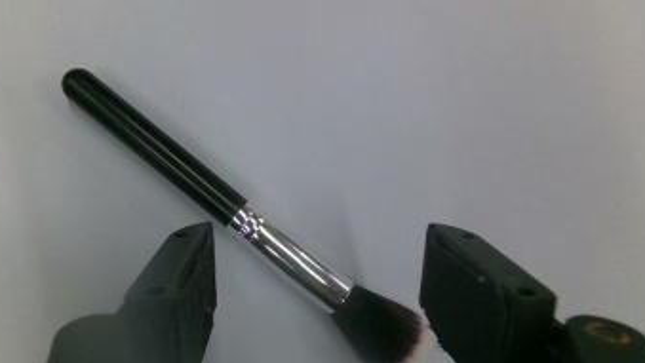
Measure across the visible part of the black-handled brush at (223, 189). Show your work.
Physical size ≈ 13.0 cm
Edge pixels: (123, 99), (407, 354)
Size in pixels = √((407 - 123)² + (354 - 99)²) = 382 px
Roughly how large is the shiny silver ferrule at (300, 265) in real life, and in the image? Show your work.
Physical size ≈ 4.8 cm
Edge pixels: (234, 215), (345, 299)
Size in pixels = √((345 - 234)² + (299 - 215)²) = 139 px
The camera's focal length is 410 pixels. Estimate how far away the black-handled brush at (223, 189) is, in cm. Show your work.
Depth = focal length · physical size / size in pixels = 410 · 13.0 / 382 = 14.0 cm
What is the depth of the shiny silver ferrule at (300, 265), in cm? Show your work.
Depth = focal length · physical size / size in pixels = 410 · 4.8 / 139 = 14.2 cm
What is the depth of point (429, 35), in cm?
15.6
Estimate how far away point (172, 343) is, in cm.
6.9
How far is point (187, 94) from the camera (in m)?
0.150
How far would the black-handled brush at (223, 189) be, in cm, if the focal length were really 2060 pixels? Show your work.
Depth = focal length · physical size / size in pixels = 2060 · 13.0 / 382 = 70.1 cm
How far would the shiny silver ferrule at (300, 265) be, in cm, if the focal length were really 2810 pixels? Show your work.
Depth = focal length · physical size / size in pixels = 2810 · 4.8 / 139 = 97.0 cm
